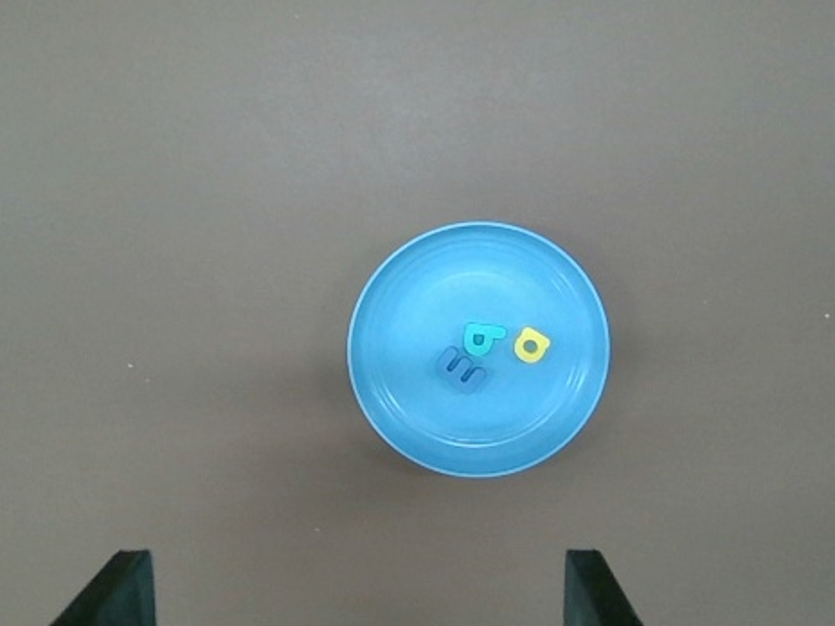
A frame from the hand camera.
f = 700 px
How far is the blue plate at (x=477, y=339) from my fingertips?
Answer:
15.3 inches
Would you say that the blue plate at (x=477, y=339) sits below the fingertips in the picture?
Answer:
no
